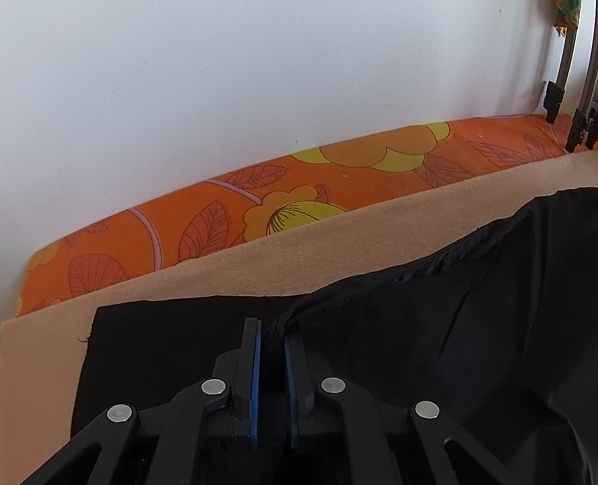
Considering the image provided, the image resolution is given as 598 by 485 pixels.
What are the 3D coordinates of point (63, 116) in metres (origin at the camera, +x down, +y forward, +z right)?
(-0.104, 0.176, -0.185)

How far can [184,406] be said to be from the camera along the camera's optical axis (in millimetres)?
65

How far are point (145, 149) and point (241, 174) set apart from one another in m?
0.09

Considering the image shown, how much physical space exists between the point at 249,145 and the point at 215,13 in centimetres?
12.1

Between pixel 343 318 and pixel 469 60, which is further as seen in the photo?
pixel 469 60

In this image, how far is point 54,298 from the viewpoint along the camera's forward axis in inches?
8.71

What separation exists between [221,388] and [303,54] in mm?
222

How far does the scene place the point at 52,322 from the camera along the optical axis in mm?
198

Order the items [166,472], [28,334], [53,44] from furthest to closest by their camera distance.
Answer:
[28,334], [53,44], [166,472]

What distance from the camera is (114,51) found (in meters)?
0.15

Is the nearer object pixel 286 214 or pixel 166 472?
pixel 166 472

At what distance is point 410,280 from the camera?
0.17 m

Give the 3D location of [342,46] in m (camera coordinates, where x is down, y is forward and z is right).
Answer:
(-0.150, 0.199, 0.037)

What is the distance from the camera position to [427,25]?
19.0 cm

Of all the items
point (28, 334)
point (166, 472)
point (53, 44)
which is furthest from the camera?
point (28, 334)

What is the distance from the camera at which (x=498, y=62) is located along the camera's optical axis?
22.2 cm

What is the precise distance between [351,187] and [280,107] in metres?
0.09

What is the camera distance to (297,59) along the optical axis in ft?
0.66

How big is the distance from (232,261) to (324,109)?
0.489 feet

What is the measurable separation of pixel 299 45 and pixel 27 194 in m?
0.29

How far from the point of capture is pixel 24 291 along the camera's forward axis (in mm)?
234

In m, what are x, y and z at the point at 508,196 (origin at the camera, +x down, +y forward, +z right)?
(-0.038, 0.207, 0.173)

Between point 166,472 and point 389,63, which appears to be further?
point 389,63
